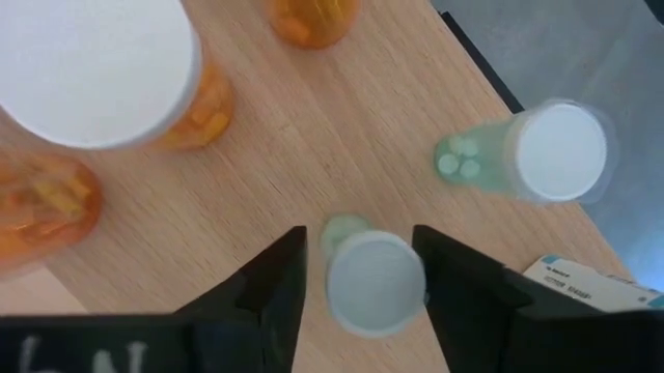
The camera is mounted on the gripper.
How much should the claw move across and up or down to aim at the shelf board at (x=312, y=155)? 19 mm left, 17 mm up
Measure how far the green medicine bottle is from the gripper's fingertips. 26 mm
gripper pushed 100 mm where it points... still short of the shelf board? nope
